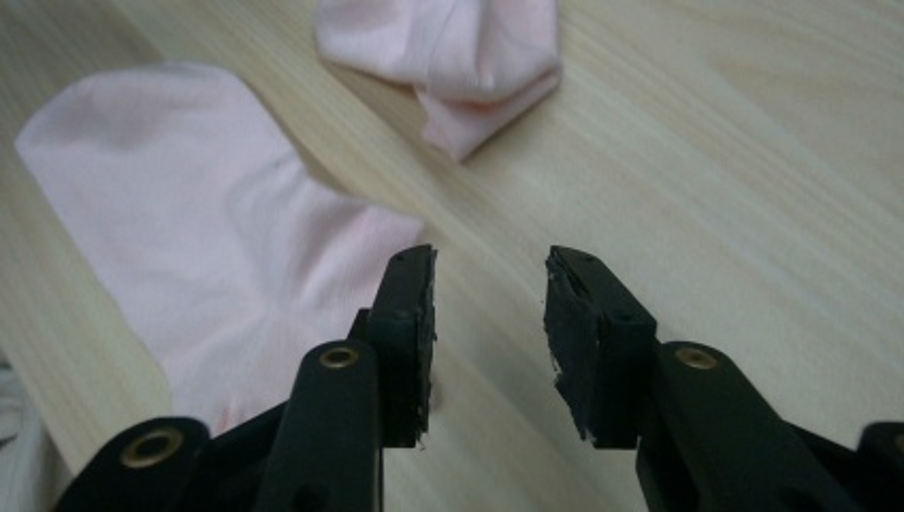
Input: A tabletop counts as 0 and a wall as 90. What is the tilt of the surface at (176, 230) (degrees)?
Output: 6°.
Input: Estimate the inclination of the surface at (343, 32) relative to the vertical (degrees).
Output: 50°.
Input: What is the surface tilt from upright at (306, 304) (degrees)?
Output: 64°.
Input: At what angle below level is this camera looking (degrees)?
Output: 71°.
